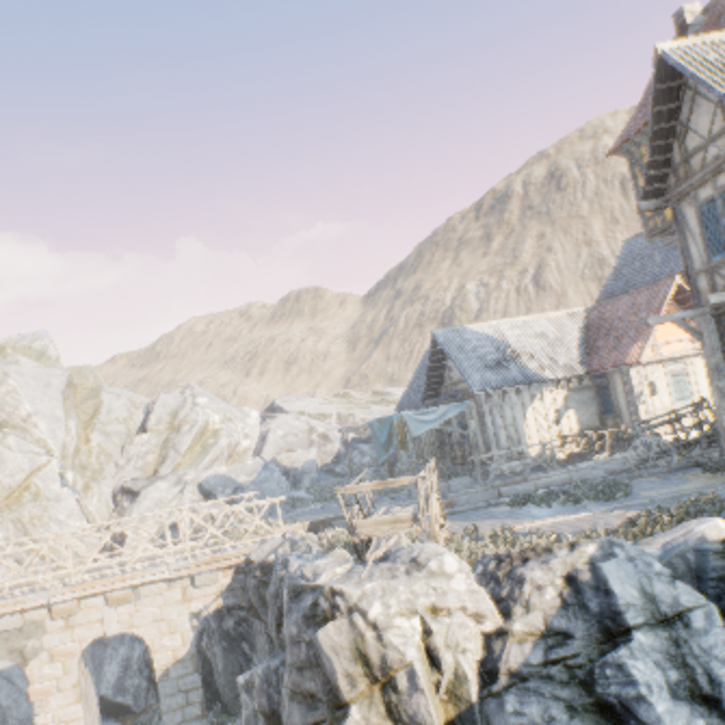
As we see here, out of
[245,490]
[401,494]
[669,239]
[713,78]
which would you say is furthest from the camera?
[245,490]

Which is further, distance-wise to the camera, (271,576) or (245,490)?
(245,490)

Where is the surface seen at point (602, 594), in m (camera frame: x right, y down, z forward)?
(3.21, 3.20, 9.71)

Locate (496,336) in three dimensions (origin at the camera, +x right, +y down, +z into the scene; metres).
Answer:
(5.65, -1.00, 31.18)

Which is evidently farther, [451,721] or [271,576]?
[271,576]

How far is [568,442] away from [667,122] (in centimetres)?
1422

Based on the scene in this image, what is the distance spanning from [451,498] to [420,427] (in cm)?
566

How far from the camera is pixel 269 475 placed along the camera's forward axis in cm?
3625

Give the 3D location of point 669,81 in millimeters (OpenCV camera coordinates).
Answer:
(6989, -6454, 17294)

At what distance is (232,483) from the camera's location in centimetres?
3559

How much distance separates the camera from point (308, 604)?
1163 cm

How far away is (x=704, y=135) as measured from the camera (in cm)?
1686

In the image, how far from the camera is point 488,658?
9.90 m

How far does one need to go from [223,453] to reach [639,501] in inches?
1052

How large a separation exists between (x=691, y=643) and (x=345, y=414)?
36.9m

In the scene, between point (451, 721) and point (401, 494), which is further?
point (401, 494)

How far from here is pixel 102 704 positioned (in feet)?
88.4

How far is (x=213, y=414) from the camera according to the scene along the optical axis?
40613 millimetres

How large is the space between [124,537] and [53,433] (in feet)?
24.5

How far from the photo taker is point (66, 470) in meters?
34.7

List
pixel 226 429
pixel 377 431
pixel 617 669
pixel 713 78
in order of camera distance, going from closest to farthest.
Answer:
pixel 617 669
pixel 713 78
pixel 377 431
pixel 226 429

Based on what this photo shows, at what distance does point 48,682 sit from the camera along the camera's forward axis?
1619cm

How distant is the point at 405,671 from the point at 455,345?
21.3 metres
